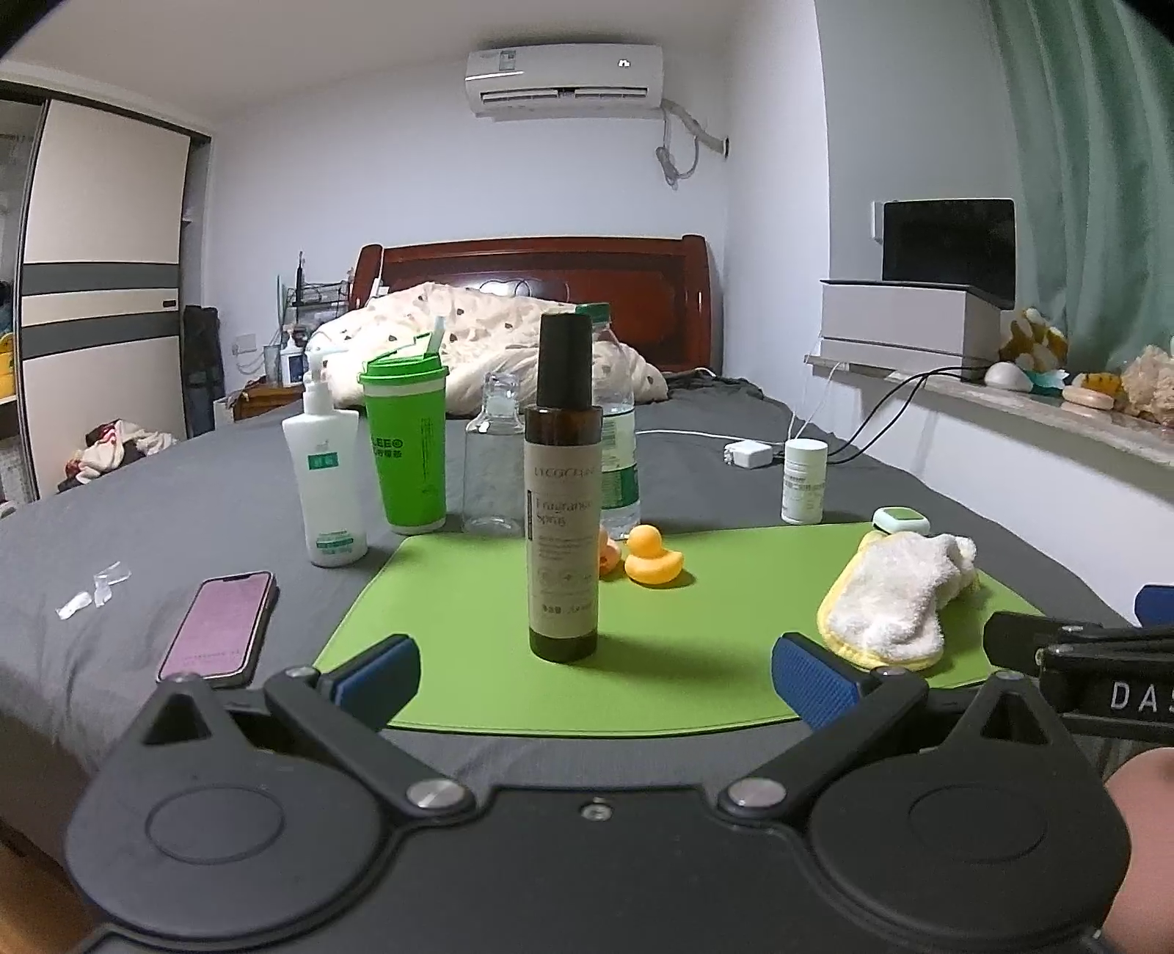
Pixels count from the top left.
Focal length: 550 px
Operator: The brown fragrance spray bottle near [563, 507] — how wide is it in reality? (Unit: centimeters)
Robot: approximately 4.3 cm
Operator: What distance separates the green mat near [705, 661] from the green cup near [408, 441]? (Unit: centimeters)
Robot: approximately 34.2 cm
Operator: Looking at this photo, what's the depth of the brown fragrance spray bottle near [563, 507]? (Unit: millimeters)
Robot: approximately 301 mm
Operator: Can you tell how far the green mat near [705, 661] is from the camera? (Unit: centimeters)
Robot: approximately 32.8 cm
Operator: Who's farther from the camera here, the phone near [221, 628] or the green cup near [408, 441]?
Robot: the green cup
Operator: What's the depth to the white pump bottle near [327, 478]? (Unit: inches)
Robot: approximately 17.1 in
